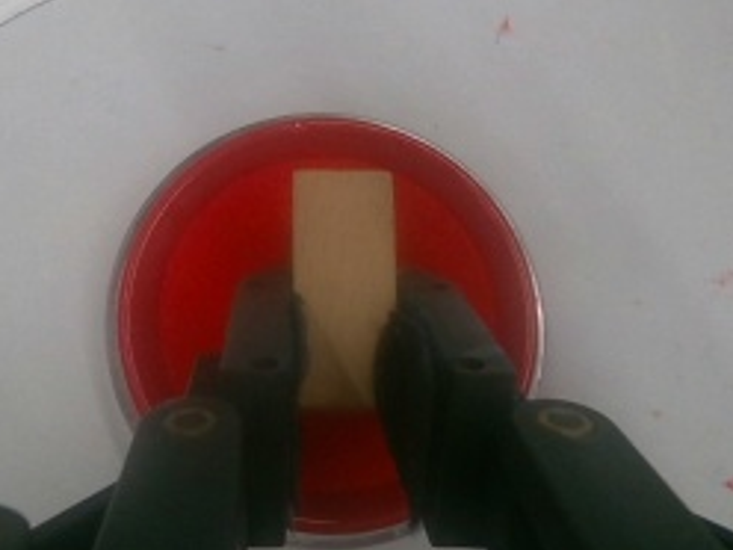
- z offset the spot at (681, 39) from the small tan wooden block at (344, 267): 6.7 centimetres
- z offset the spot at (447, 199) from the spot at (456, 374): 5.2 centimetres
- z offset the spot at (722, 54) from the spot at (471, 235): 3.6 centimetres
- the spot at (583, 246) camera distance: 14.4 centimetres
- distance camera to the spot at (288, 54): 14.1 centimetres
